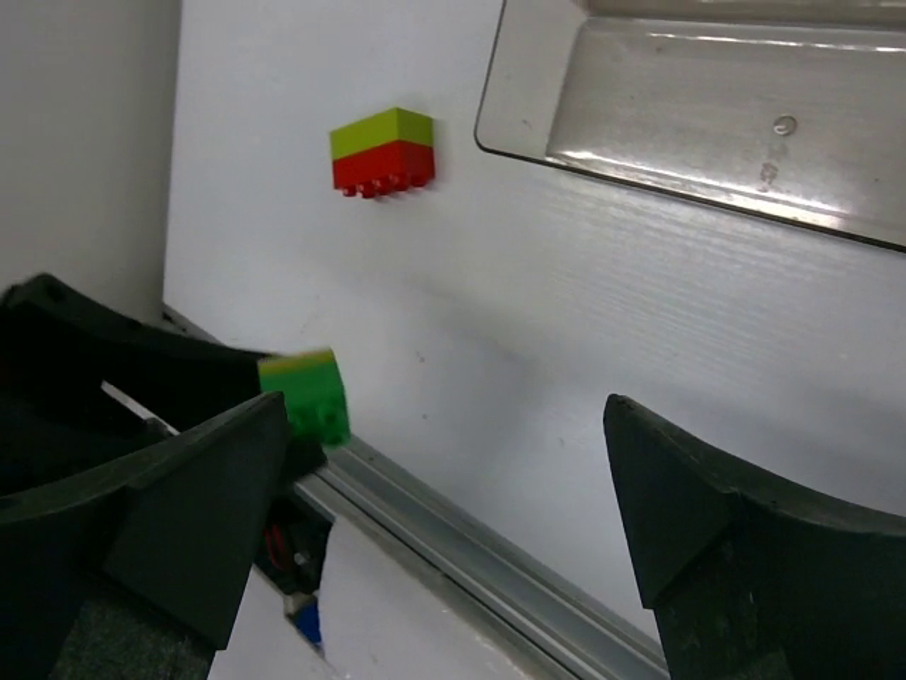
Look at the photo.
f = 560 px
Operator: Which way, left or right, would I slide the gripper in a photo edit to move it away from the green lego at (309, 381)?
Robot: right
Operator: If you rotated this photo by 180 degrees, would the green lego at (309, 381) be the higher of the two, compared with the green brick at (398, 123)?
Robot: yes
Operator: Were the green lego at (309, 381) moved across to the gripper's other side, would it appear left of the gripper in the image?
Robot: no
